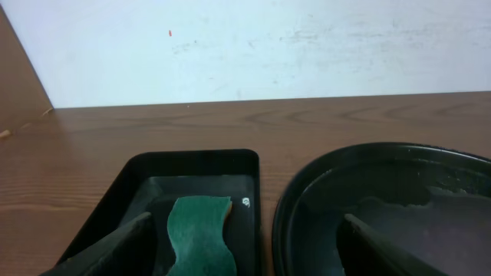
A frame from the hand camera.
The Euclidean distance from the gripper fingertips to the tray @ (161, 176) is 12.5 inches.
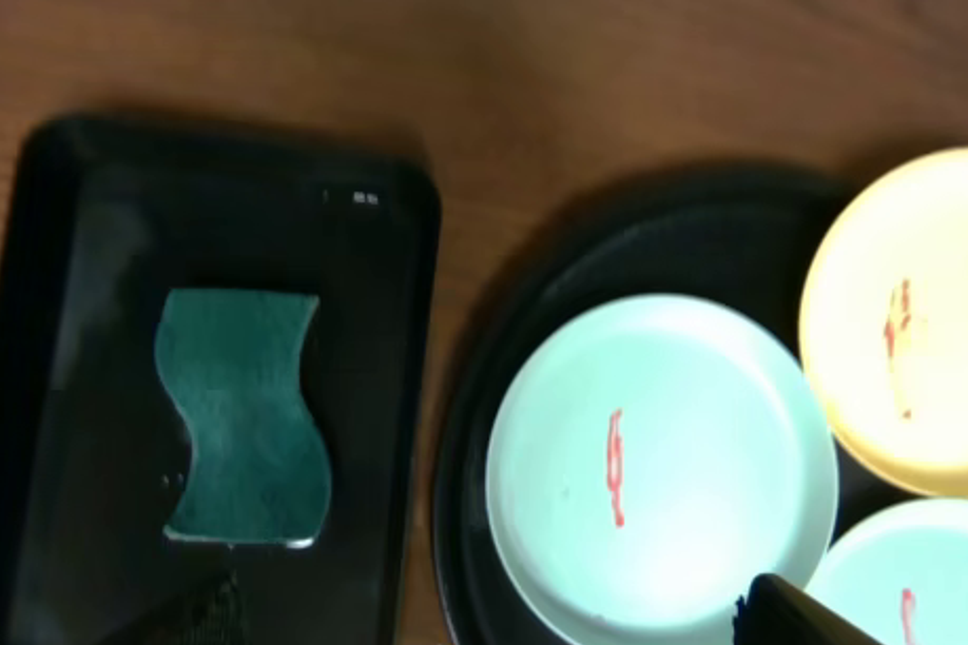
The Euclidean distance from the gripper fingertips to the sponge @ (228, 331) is 10.0 inches.
